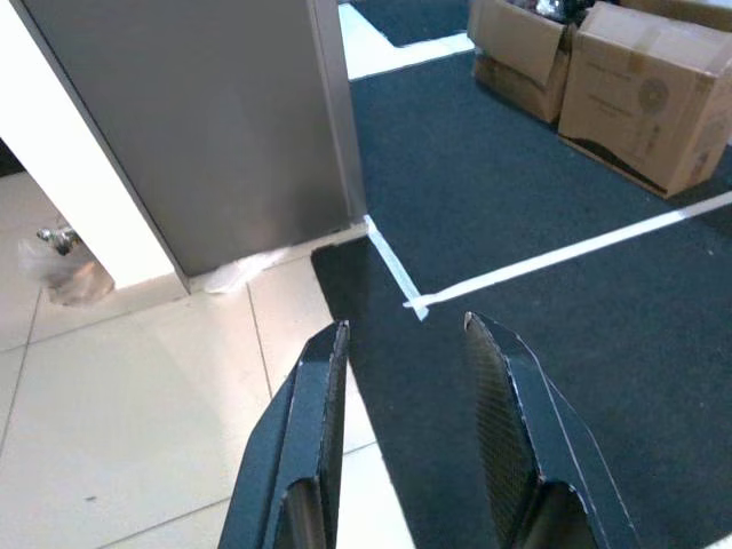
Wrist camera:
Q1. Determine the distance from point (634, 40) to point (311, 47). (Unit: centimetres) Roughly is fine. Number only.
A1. 79

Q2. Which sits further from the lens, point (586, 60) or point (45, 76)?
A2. point (586, 60)

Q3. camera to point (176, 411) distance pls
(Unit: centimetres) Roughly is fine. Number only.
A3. 94

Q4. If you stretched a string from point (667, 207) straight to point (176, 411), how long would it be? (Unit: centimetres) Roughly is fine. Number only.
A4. 125

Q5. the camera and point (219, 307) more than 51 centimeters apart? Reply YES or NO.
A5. YES

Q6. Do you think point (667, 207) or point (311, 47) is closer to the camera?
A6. point (311, 47)

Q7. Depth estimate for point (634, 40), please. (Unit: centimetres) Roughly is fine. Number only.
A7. 112

